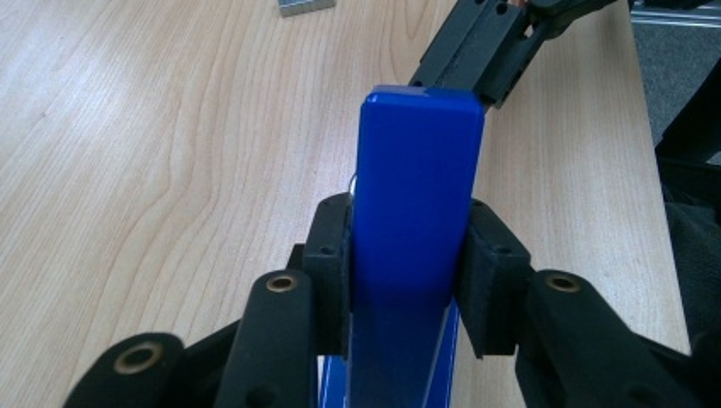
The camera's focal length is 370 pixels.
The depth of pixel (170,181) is 0.198 metres.
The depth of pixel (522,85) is 0.210 metres.
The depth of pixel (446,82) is 0.099 metres.
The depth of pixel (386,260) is 0.073 metres.
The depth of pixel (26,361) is 0.164 metres.
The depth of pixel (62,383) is 0.160 metres.
